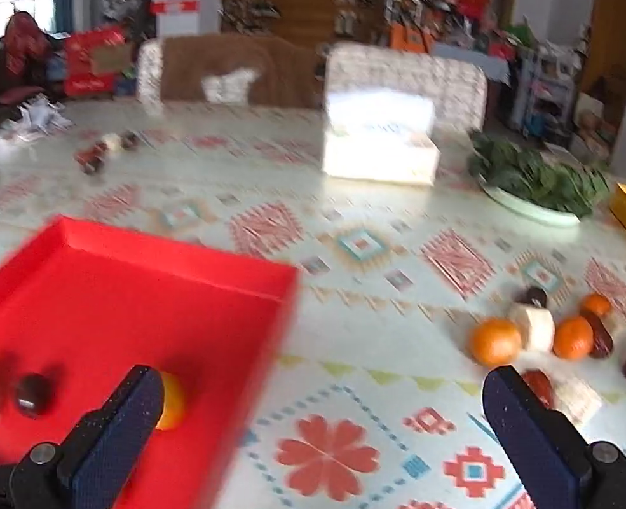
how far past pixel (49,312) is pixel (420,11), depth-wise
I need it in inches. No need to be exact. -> Pixel (420,11) is farther by 87 in.
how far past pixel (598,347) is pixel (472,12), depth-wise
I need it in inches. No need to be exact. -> Pixel (472,12) is farther by 89 in.
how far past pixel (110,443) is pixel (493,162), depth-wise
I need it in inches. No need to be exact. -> Pixel (493,162) is farther by 16 in.
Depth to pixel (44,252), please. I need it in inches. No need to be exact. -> It's roughly 11 in from the lens.
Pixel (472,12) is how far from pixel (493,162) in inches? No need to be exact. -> Roughly 114 in in a straight line.
